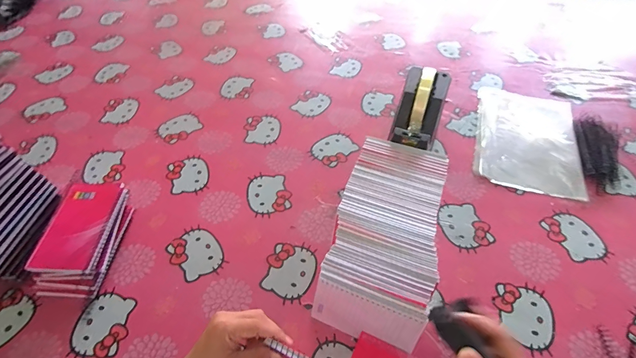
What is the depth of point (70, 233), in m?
0.464
